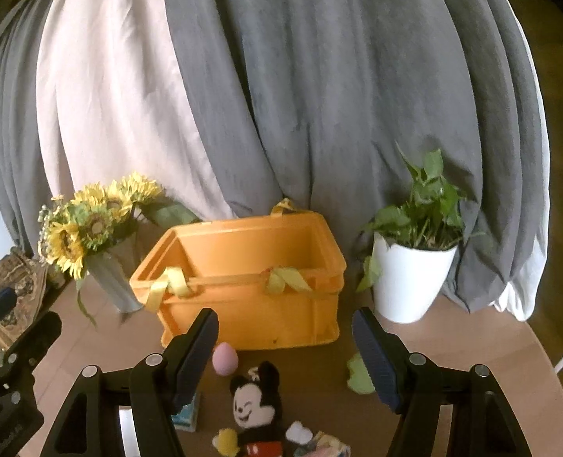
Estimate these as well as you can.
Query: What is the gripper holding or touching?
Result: Nothing that can be seen
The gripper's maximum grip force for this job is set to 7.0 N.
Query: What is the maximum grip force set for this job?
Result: 7.0 N
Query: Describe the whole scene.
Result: An orange container with tan straps or ribbons sits on a wooden surface in front of grey and white curtains, with sunflowers in a vase on the left and a leafy plant in a white pot on the right. In front of the container are a Mickey Mouse toy, a pink egg-shaped item, a green item and a few other small things. Black gripper parts show along the bottom and left edge.
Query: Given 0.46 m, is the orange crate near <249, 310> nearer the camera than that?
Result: Yes
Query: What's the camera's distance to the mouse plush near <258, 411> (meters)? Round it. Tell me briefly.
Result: Estimated at 0.20 m.
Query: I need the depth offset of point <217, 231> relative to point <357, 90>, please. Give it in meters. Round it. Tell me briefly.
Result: 0.12 m farther.
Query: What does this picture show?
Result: It shows a robot gripper's view of an orange container, a Mickey Mouse toy and other small items on a wooden surface, with flowers, a potted plant and curtains behind.
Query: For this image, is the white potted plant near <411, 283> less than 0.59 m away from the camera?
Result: Yes
